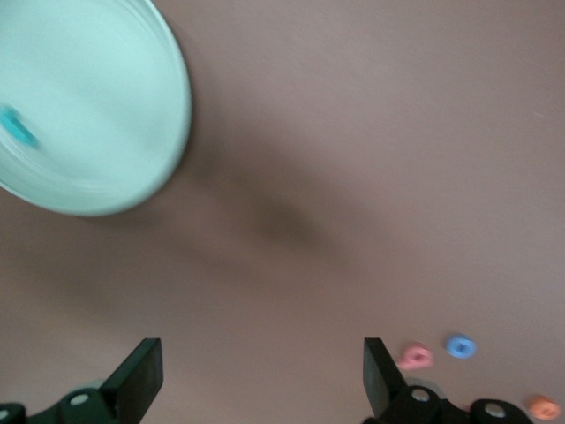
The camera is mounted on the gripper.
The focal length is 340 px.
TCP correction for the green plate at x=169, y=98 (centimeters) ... left 8.4, up 14.7
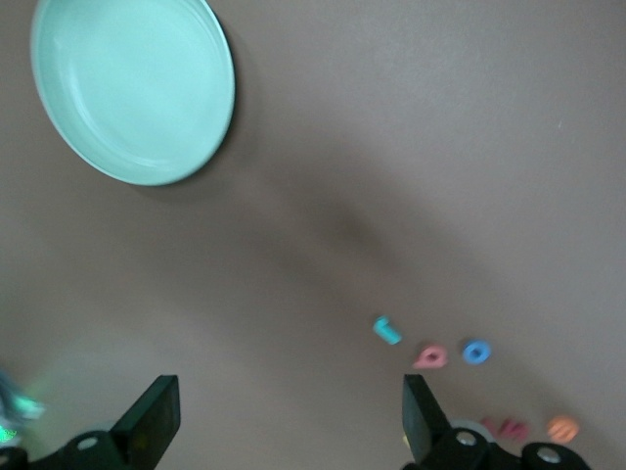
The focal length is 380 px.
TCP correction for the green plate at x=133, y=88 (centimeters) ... left 17.1, up 19.2
